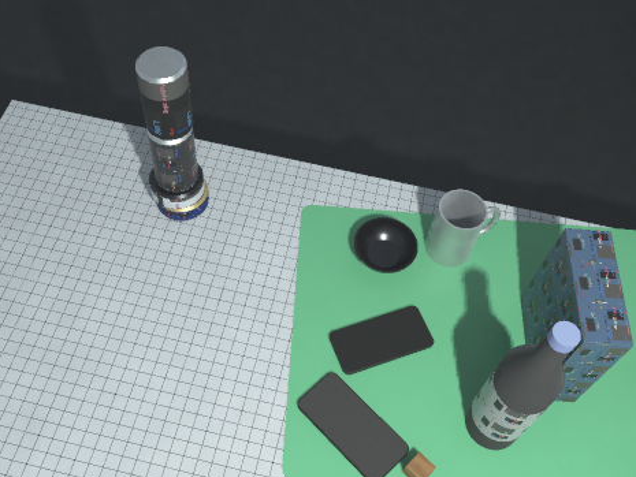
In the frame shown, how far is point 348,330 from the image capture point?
43.36 inches

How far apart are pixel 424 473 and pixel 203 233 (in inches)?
19.59

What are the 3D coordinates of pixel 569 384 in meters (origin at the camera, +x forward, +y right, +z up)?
(1.018, 0.342, -0.199)

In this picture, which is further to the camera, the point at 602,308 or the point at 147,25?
the point at 147,25

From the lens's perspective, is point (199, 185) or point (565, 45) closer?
point (199, 185)

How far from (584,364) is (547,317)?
93mm

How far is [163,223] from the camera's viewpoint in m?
1.189

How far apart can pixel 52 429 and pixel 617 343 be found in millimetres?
740

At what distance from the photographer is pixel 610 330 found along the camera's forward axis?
91.2 centimetres

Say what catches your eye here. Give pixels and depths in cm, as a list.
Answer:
- can (164, 92): 94.8 cm
- bowl (386, 245): 118.9 cm
- bottle (520, 388): 86.8 cm
- mug (453, 239): 111.3 cm

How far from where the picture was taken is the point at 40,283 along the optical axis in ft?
3.667

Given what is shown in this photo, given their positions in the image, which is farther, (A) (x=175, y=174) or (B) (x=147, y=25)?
(B) (x=147, y=25)

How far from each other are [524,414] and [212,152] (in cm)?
67.2

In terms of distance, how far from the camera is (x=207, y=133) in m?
2.358

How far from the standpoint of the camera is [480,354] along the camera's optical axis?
1.104 metres

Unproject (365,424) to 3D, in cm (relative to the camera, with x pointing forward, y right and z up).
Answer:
(102.8, 6.6, -25.7)

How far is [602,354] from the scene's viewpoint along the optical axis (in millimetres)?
930

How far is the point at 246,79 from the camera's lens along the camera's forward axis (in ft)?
8.170
